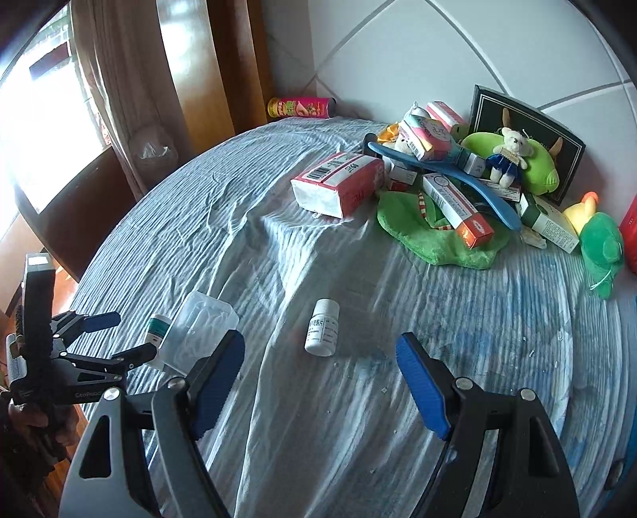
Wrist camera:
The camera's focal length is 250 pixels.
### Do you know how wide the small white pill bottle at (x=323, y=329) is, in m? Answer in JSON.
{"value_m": 0.029}

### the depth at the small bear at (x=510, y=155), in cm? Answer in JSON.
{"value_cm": 27.5}

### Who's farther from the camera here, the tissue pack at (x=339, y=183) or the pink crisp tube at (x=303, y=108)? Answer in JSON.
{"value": "pink crisp tube"}

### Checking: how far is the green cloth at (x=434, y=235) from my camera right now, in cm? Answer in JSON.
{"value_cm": 29.5}

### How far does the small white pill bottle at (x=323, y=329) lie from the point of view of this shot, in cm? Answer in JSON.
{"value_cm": 21.8}

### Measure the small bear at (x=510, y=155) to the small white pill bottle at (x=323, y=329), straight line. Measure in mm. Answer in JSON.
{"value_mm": 395}

